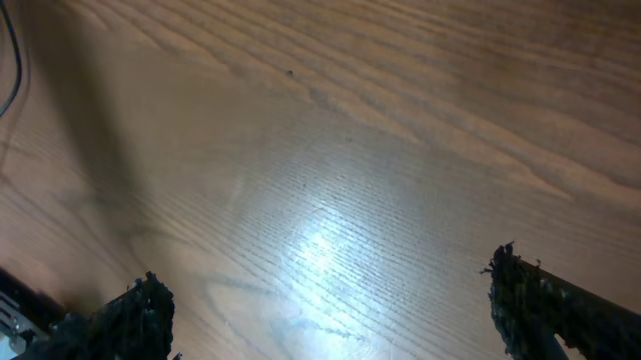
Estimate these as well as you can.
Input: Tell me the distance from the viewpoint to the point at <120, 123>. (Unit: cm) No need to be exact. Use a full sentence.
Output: The camera sees the point at <120, 123> at a depth of 36 centimeters.
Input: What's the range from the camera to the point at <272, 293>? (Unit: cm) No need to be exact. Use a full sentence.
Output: The point at <272, 293> sits 32 centimeters from the camera.
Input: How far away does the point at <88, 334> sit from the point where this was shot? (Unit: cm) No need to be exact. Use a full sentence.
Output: Seen from the camera, the point at <88, 334> lies at a depth of 7 centimeters.
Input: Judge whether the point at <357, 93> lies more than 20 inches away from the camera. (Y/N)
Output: N
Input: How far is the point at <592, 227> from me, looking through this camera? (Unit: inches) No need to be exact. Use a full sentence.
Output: Seen from the camera, the point at <592, 227> lies at a depth of 9 inches.
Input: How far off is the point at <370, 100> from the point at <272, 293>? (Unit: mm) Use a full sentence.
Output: The segment joining the point at <272, 293> and the point at <370, 100> has a length of 205 millimeters.
